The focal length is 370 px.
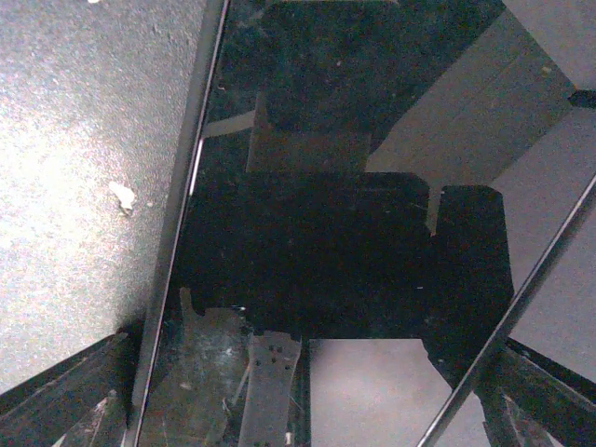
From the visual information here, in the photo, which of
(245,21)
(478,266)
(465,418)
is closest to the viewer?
(245,21)

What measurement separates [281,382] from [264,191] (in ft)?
0.167

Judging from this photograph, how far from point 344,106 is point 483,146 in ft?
0.102

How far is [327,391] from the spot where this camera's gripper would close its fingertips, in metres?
0.013

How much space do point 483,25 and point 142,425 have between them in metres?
0.120

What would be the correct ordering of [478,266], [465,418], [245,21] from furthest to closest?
[465,418], [478,266], [245,21]

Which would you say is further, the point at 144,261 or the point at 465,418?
the point at 465,418

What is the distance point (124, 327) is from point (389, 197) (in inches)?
2.82

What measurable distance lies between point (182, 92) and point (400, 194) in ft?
0.160

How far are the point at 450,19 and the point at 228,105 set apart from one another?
0.044m

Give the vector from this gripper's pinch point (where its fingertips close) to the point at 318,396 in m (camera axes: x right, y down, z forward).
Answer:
(0.004, 0.013, 0.002)

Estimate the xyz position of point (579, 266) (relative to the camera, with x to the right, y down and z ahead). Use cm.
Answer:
(6.6, 1.0, 8.4)

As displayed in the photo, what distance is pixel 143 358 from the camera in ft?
0.290

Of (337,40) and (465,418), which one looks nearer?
(337,40)

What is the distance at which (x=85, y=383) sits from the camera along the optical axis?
6.8cm

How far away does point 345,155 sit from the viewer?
0.075m

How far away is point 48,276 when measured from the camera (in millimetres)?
85

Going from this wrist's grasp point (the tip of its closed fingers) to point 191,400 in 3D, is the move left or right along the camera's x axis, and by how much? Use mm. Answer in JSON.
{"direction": "left", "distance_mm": 30}

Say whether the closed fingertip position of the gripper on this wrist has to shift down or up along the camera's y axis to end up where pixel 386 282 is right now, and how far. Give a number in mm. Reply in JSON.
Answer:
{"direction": "up", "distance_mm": 20}

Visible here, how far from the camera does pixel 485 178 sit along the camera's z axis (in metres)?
0.078

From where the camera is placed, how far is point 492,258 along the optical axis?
0.277ft

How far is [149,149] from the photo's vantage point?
0.240 feet

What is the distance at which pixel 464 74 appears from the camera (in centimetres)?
7.0

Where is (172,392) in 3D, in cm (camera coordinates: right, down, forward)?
(-3.1, 4.3, 9.3)

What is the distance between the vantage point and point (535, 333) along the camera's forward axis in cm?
9.1

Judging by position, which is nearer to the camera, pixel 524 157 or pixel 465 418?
pixel 524 157

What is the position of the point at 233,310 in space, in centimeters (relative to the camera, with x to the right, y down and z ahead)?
(-1.5, 2.0, 8.7)
